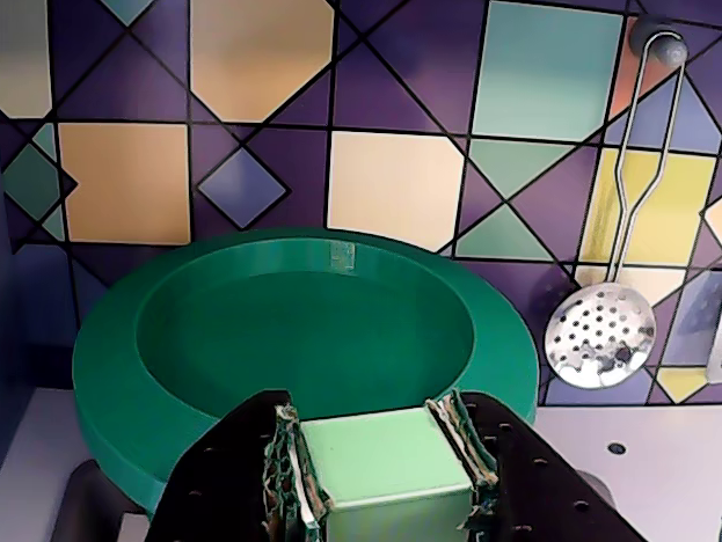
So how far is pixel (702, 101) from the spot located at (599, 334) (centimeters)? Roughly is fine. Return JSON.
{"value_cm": 12}
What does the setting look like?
It looks like a kitchen-style counter with a pale surface in front of a colourful geometric tiled wall.
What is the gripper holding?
A light green block
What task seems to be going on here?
The robot seems to be moving an object to or from the round green container.
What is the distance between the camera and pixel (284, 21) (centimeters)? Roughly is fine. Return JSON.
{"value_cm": 32}
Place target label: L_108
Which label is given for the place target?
L_108
